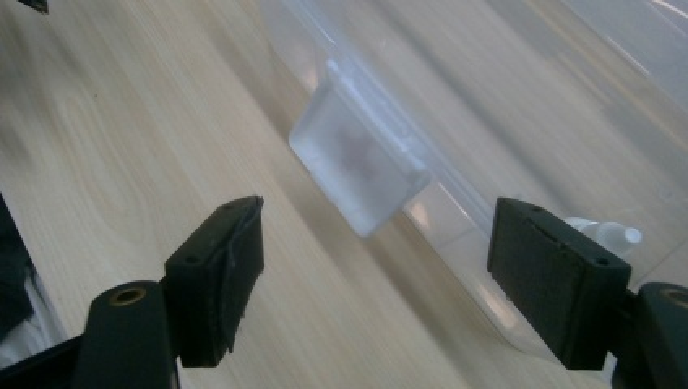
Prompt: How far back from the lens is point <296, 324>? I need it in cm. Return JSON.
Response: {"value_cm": 21.4}

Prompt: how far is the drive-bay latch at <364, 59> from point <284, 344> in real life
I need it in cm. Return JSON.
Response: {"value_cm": null}

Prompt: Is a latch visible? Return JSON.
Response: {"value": true}

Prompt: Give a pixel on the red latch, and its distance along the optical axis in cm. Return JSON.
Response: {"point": null, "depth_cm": null}

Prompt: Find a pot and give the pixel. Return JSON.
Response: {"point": null}

